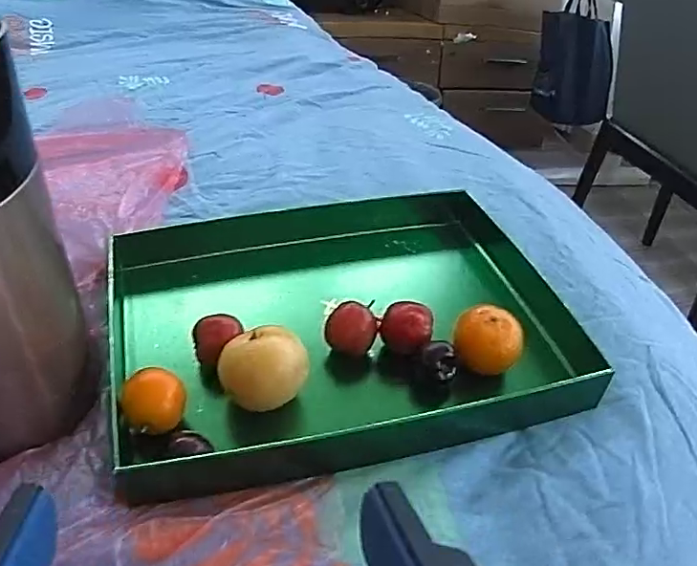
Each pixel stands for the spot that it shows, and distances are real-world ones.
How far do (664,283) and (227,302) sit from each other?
1.39 m

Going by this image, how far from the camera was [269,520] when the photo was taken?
268 mm

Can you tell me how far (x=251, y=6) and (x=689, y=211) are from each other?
1.56m

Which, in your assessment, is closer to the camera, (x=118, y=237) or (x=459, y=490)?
(x=459, y=490)

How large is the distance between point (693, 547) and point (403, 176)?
42.6cm

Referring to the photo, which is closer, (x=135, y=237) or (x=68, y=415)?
(x=68, y=415)

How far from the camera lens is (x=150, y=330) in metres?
0.38

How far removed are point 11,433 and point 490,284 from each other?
34.9 centimetres

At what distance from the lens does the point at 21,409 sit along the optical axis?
27.9cm

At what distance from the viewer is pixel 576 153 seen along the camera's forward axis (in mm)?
2008

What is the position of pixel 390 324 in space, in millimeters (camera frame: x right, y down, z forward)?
(27, 26, 371)

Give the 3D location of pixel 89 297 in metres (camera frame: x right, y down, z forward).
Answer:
(-0.185, 0.009, 0.395)

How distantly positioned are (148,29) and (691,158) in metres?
1.09

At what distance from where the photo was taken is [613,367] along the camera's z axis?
0.38 metres

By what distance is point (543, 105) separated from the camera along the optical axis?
1643 mm

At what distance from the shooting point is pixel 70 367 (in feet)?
1.01

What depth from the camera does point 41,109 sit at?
721mm

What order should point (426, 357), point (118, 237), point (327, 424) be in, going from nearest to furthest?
point (327, 424) → point (426, 357) → point (118, 237)

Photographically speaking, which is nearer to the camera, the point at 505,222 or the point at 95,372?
the point at 95,372

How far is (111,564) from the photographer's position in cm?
23.5

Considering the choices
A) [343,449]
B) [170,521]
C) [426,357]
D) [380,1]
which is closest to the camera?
[170,521]

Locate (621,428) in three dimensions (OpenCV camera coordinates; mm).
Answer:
(176, 84, 335)

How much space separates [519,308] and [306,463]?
0.702ft
